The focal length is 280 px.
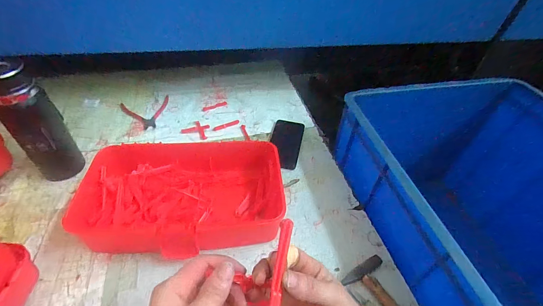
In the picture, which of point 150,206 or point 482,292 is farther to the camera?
point 150,206

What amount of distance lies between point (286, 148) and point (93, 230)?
42.8 centimetres

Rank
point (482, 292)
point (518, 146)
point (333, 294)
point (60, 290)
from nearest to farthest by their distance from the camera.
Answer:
point (333, 294) → point (482, 292) → point (60, 290) → point (518, 146)

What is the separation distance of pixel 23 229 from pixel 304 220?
0.52 m

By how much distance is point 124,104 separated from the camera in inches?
30.97

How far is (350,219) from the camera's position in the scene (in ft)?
1.83

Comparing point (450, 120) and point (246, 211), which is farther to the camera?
point (450, 120)

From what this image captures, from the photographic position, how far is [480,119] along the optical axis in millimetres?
840

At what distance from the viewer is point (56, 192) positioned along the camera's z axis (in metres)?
0.57

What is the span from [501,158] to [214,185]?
838mm

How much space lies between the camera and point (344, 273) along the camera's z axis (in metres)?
0.48

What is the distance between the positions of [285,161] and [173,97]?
1.332 feet

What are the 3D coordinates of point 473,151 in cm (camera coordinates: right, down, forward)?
(64.0, -0.4, 88.4)

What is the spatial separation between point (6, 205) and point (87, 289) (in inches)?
10.57

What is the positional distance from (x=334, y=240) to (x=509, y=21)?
86.2 centimetres

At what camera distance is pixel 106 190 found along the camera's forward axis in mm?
524

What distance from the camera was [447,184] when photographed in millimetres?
844

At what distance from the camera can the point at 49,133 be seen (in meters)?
0.54

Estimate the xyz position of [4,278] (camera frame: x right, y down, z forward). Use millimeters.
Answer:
(-346, 163, 362)

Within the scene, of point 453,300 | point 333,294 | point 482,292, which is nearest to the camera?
point 333,294

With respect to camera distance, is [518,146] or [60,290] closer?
[60,290]

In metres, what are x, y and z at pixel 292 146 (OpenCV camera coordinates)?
(0.053, -0.017, 0.698)

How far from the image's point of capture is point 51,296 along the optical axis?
43.4cm
